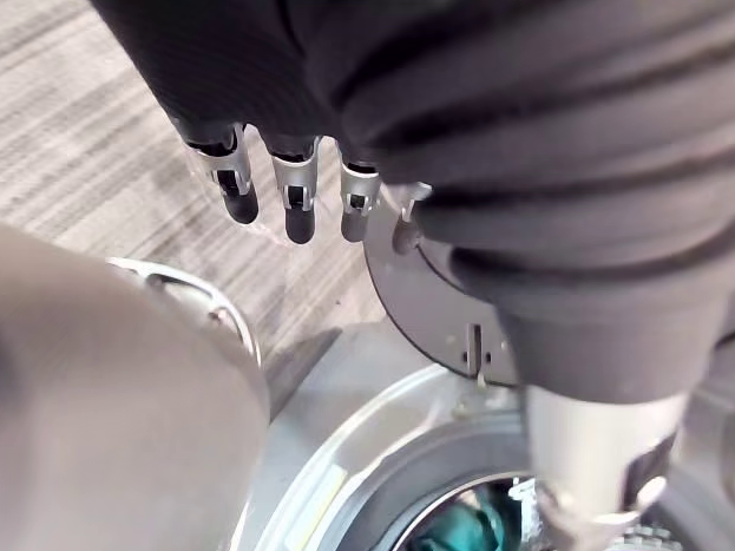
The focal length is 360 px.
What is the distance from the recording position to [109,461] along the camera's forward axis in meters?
0.129

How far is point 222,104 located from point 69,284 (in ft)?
0.351

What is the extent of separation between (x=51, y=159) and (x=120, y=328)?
0.534m

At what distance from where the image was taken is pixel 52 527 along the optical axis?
4.44 inches

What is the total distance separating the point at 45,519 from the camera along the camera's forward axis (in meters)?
0.111

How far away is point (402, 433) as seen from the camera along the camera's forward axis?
325 mm

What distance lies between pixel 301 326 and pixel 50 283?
0.531m

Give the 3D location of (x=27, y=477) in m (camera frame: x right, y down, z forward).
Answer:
(-0.102, 0.061, 0.108)

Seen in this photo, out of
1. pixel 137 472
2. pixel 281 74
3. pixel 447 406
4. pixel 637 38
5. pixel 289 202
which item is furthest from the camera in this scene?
pixel 447 406

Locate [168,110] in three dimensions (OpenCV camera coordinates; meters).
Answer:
(-0.052, -0.043, 0.098)

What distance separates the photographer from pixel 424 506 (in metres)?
0.305

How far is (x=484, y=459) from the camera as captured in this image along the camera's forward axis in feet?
0.996

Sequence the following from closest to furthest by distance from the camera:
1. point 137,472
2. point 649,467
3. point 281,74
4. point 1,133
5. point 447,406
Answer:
point 281,74 < point 649,467 < point 137,472 < point 447,406 < point 1,133

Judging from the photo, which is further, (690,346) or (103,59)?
(103,59)

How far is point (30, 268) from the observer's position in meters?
0.133

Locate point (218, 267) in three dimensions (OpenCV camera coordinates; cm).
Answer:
(-24.6, -1.3, 60.3)

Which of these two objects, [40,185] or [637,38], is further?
[40,185]

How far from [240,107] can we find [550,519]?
0.531 feet

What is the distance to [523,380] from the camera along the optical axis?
9.9 centimetres

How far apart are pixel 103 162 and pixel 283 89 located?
2.028 ft

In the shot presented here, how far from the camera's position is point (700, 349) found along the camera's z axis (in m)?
0.072

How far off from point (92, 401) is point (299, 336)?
529 mm

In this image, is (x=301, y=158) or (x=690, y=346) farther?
(x=301, y=158)
